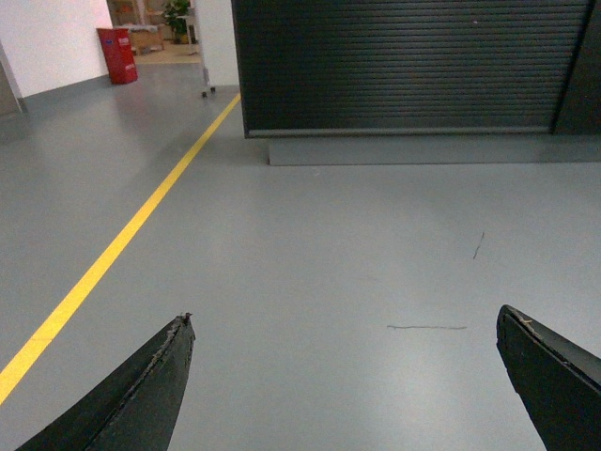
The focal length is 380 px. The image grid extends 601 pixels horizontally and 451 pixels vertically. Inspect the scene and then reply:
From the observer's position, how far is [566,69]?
1.48 meters

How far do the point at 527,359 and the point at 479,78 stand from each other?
1.69 m

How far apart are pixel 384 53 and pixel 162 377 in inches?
63.14

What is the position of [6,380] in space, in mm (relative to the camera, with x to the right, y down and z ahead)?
(-610, 295, 760)

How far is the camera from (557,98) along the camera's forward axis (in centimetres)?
153.4

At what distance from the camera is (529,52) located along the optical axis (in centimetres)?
146.3

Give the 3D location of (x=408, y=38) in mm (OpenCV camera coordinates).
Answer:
(388, -756, 1448)

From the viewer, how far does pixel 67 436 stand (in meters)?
0.06

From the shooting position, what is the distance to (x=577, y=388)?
2.86 inches

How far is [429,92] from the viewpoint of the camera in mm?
1534

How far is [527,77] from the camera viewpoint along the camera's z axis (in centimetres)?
149.9

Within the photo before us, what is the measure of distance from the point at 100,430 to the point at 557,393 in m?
0.09

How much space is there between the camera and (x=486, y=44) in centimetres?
145.0

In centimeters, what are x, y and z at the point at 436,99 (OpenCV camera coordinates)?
(52.5, -55.7, 154.6)

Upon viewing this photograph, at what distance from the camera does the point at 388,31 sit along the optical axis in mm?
1433
